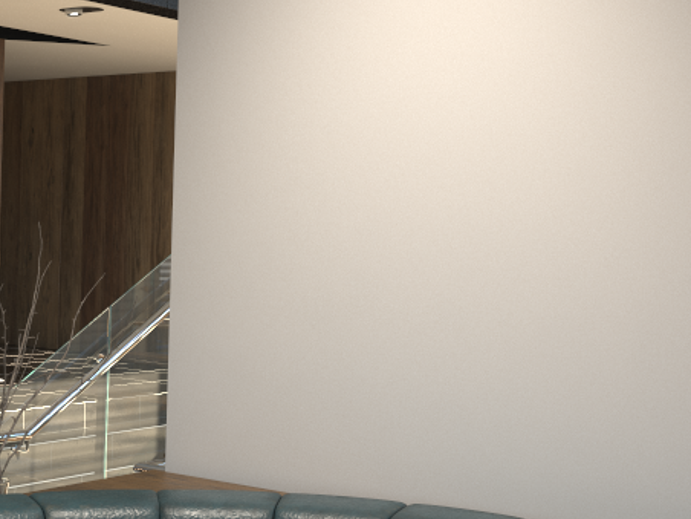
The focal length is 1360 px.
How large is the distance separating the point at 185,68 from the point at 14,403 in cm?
355

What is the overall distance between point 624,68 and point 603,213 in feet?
0.70

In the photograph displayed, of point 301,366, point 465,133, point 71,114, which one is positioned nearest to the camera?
point 465,133

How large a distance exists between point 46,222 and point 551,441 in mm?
11855

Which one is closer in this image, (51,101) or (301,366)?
(301,366)

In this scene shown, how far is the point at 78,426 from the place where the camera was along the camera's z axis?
19.8ft

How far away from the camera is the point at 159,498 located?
2074mm

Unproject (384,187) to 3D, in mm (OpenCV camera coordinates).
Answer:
(63, -118, 2230)

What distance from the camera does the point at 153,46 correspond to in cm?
1085

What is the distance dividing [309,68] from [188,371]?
60cm

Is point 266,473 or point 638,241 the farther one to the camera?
point 266,473

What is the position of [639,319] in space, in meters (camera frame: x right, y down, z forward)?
(0.42, 0.09, 1.98)

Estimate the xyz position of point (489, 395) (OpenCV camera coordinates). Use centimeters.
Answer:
(22, 21, 212)

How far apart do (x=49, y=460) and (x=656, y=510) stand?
4315 millimetres

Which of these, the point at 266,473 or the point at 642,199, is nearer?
the point at 642,199

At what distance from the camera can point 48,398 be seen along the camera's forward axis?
19.2 ft

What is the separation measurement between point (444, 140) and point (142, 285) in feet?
14.2

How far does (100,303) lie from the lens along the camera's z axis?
13006mm

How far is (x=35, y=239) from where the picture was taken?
13.5m

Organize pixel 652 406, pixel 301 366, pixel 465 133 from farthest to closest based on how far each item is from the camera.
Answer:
1. pixel 301 366
2. pixel 465 133
3. pixel 652 406

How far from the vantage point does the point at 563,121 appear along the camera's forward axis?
205cm

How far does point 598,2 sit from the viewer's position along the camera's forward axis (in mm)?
2019

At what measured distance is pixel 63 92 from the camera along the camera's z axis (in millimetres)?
13297
